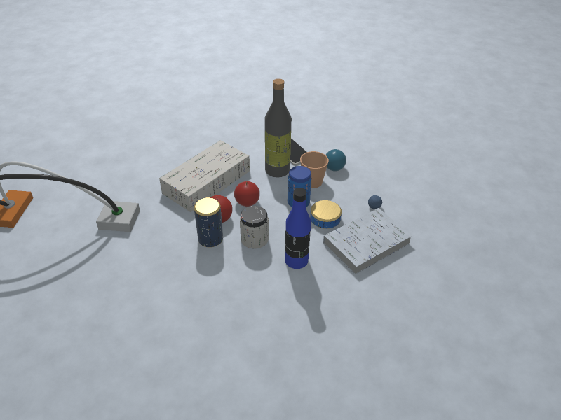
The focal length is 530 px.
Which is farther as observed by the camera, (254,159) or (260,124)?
(260,124)

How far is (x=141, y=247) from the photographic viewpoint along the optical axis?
1.386 meters

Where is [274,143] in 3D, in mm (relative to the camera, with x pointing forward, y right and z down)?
(1520, -17, -189)

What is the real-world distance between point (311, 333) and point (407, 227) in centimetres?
43.9

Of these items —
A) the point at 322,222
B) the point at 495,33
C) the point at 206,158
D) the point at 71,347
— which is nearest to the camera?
the point at 71,347

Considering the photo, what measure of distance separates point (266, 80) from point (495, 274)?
1.123 meters

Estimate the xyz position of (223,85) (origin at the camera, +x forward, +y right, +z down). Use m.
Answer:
(1.992, -0.214, -0.465)

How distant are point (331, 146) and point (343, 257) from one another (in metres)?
0.494

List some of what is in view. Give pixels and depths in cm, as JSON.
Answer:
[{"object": "bottle", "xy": [297, 232], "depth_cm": 124.9}, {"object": "ball", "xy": [374, 201], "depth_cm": 147.7}, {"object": "book", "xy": [367, 240], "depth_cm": 137.3}, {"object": "cup", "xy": [315, 162], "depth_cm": 158.1}]

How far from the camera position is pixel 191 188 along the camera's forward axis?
1.468 meters

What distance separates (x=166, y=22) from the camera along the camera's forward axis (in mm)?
2395

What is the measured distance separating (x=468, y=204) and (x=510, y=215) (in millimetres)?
116

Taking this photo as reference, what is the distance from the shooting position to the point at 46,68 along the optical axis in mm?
2068

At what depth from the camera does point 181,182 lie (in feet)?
4.879

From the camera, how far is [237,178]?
1.587 m

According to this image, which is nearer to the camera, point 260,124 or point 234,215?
point 234,215

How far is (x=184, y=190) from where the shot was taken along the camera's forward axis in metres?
1.461

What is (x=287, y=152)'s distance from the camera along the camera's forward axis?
1556 mm
